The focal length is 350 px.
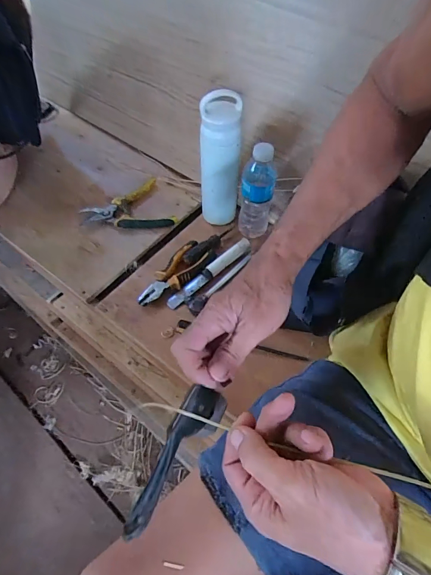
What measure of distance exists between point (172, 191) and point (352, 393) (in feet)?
1.737

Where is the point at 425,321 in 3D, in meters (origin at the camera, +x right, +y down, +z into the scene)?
(0.173, 0.028, 0.288)

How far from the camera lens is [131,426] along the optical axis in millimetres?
768

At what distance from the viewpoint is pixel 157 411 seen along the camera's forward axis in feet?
2.039

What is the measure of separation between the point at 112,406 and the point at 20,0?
1.094m

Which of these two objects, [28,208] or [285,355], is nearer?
[285,355]

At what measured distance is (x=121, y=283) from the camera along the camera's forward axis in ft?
2.011

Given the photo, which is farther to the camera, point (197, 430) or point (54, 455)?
point (54, 455)

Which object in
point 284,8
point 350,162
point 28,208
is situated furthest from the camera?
point 28,208

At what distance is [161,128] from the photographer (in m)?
0.738

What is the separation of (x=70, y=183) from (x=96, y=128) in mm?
185

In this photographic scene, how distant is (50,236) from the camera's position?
671 millimetres

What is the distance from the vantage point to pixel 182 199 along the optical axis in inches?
28.46

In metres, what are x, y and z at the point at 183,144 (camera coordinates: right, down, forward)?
(-0.066, -0.296, 0.723)

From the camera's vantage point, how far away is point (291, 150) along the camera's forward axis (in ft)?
1.942

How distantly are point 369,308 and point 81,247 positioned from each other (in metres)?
0.501

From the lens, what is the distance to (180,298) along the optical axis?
0.587 meters

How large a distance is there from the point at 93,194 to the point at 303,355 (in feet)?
1.760

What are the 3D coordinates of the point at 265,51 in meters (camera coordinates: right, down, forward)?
(0.080, -0.373, 0.553)

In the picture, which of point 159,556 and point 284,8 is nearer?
point 159,556

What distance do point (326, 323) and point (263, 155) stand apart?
10.71 inches

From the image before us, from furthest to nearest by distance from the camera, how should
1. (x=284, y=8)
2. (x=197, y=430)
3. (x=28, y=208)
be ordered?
(x=28, y=208), (x=284, y=8), (x=197, y=430)

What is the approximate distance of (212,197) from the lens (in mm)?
626
